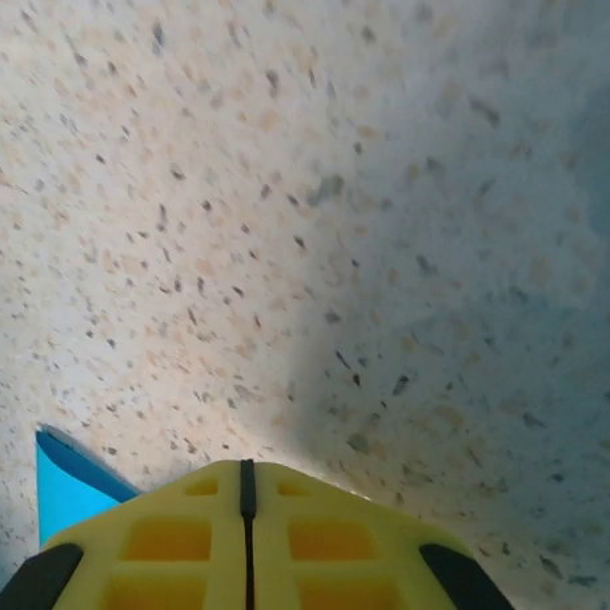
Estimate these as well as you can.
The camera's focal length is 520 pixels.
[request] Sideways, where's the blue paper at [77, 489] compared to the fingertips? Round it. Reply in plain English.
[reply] It's 5 centimetres to the left.
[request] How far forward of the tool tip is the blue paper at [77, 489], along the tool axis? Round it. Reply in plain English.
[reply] Estimated 4 centimetres.
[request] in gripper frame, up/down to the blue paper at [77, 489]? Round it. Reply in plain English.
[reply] That's 4 centimetres down, gripper frame.
